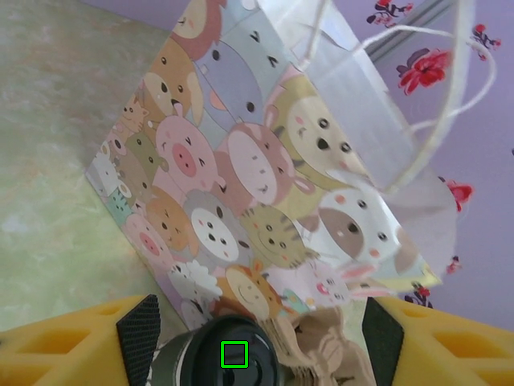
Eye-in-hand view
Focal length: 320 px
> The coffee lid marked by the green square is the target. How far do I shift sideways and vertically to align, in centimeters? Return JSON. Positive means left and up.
{"left_cm": 2.0, "up_cm": -14.6}
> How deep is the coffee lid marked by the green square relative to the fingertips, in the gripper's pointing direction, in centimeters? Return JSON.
{"value_cm": 7.6}
